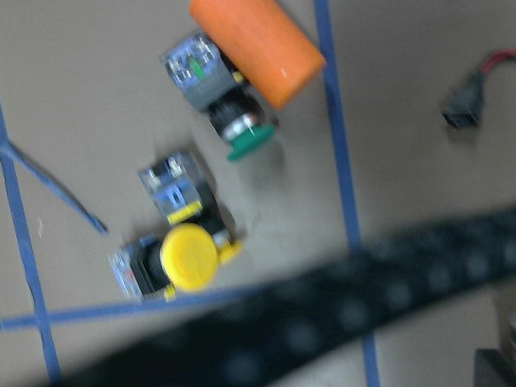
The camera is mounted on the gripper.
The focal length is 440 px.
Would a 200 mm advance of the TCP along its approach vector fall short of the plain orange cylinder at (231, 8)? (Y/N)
N.

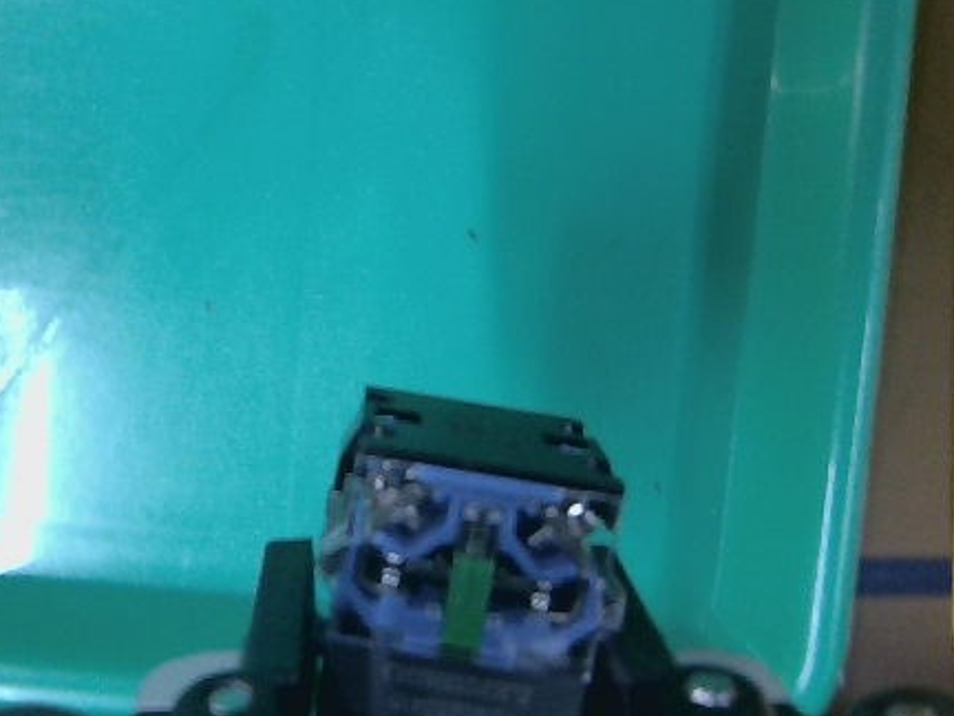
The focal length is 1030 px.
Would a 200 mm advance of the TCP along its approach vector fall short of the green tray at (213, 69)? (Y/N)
N.

